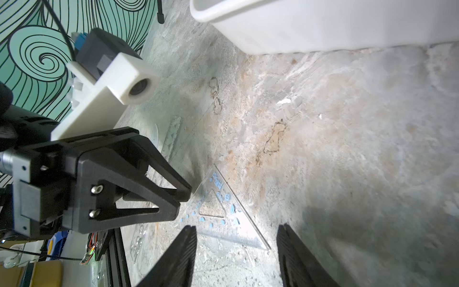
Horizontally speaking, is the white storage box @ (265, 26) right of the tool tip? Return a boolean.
true
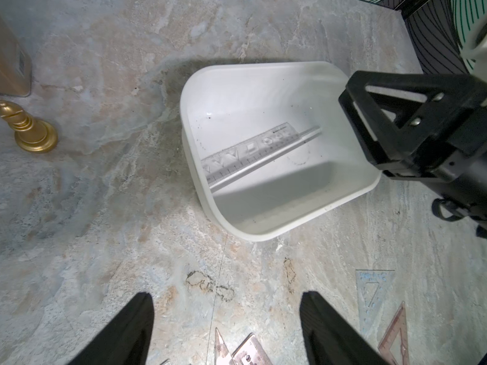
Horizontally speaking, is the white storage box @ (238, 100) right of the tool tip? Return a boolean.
true
